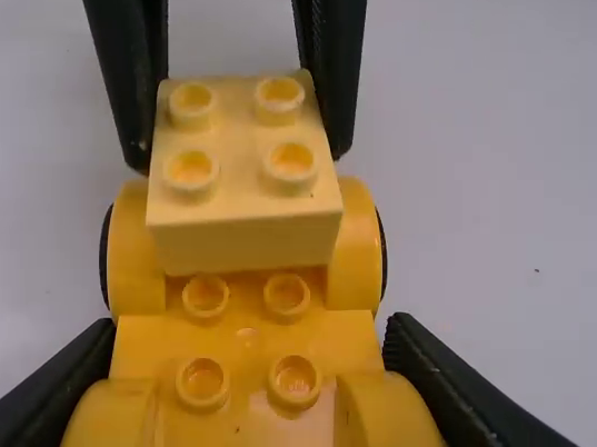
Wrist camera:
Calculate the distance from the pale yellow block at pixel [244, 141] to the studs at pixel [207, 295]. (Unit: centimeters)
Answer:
My estimate is 3.2 centimeters.
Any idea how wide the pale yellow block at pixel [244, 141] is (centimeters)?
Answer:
Close to 3.2 centimeters.
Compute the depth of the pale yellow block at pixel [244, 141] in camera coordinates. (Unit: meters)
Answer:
I'd say 0.080 meters.
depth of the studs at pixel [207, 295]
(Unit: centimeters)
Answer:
Maybe 8.7 centimeters.
